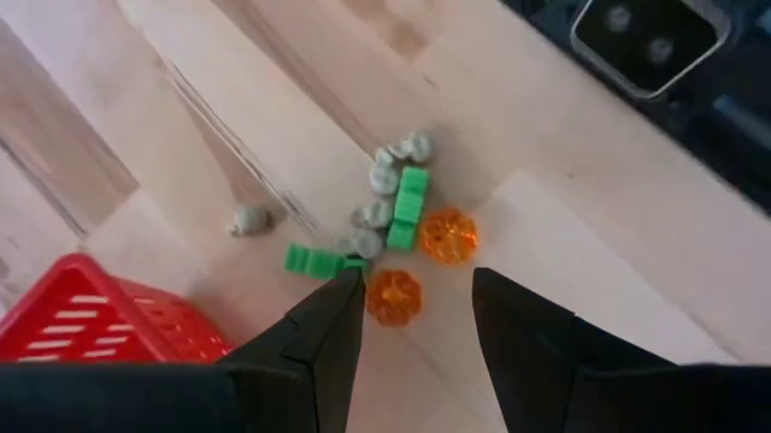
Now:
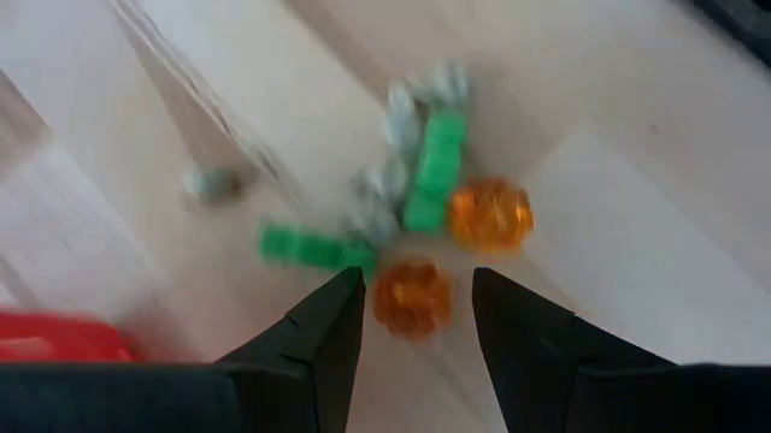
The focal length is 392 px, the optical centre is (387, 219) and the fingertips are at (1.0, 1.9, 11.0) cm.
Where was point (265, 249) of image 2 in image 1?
[289, 263]
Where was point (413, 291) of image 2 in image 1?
[395, 292]
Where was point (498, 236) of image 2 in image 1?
[453, 252]
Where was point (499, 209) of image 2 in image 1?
[454, 233]
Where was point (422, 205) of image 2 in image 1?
[398, 231]
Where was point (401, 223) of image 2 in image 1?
[385, 244]
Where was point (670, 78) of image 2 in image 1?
[583, 135]
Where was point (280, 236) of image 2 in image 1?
[300, 254]
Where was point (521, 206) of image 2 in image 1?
[470, 230]
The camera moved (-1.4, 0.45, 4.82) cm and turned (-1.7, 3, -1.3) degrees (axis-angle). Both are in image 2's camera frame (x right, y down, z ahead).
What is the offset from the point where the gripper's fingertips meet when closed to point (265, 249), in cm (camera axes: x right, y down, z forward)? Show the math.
In image 1: (289, 263)
Lens distortion: small
Corrected for the turn = (289, 263) rotated by (1.7, -3, 1.3) degrees = (266, 249)
Parallax in x = 266 − 265 = 1 px, too small to triangulate
Depth by eye ≈ 11.4 cm
Right of the camera = (x − centre x) × depth ÷ focal length = (265 − 387) × 11.4 ÷ 392 = -3.5 cm
Down from the camera = (y − centre y) × depth ÷ focal length = (249 − 219) × 11.4 ÷ 392 = 0.9 cm
From the fingertips = (right, down, depth) − fingertips = (-3.5, 0.9, 11.4) − (1.0, 1.9, 11.0) = (-4.5, -1.0, 0.4) cm
Is that point where the fingertips would close? maybe
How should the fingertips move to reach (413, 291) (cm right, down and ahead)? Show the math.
In image 1: (395, 292)
Lens distortion: small
Corrected for the turn = (395, 292) rotated by (1.7, -3, 1.3) degrees = (373, 280)
Parallax in x = 373 − 413 = -40 px
Pixels from centre = 373 − 387 = -14 px
Depth = (focal length × move right − pixels from centre × move ahead) ÷ parallax = (392 × (-1.4) − (-14) × 4.82) ÷ (-40) = (-548.8 − (-67.48)) ÷ (-40) = -481.32 ÷ (-40) = 12.0 cm
Right of the camera = (x − centre x) × depth ÷ focal length = (413 − 387) × 12.0 ÷ 392 = 0.8 cm
Down from the camera = (y − centre y) × depth ÷ focal length = (291 − 219) × 12.0 ÷ 392 = 2.2 cm
From the fingertips = (right, down, depth) − fingertips = (0.8, 2.2, 12.0) − (1.0, 1.9, 11.0) = (-0.2, 0.3, 1.0) cm
Is that point where the fingertips would close? maybe
